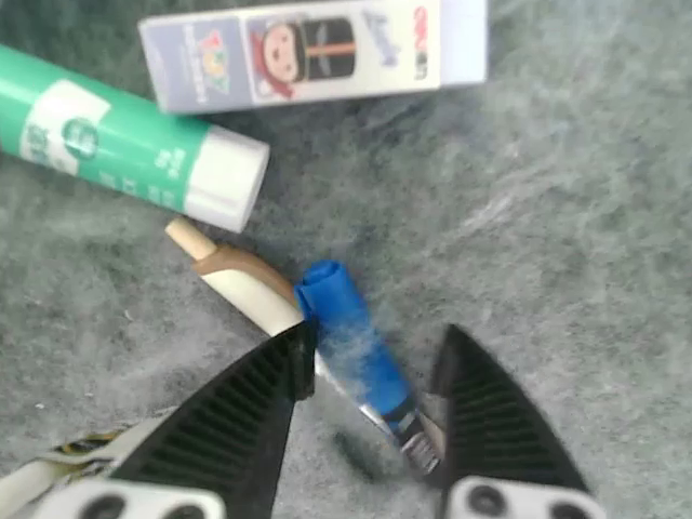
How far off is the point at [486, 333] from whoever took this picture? 13.3cm
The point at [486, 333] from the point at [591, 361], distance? 3.2cm
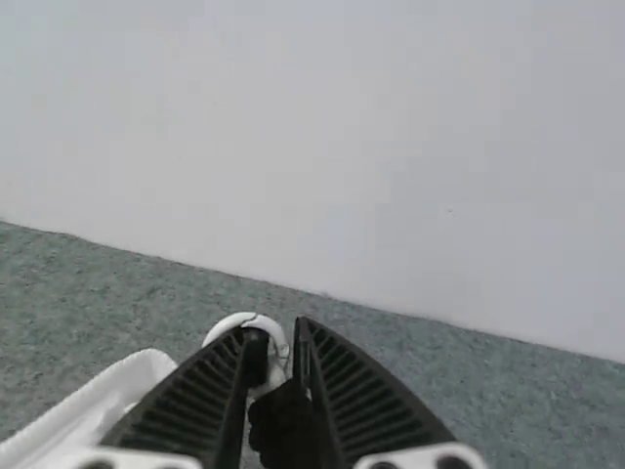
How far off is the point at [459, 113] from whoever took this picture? 35.7cm
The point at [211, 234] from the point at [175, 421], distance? 38.2cm
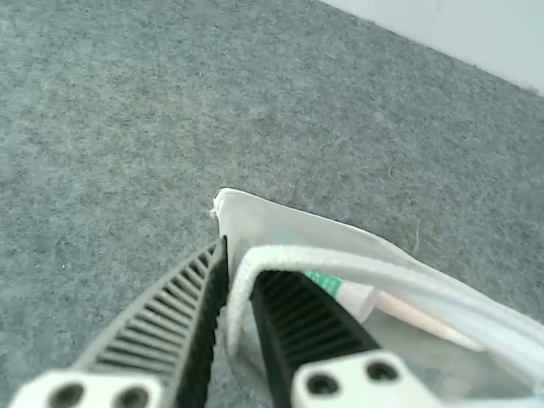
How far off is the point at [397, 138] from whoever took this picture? 33.5cm
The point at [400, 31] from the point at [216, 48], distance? 19.0cm
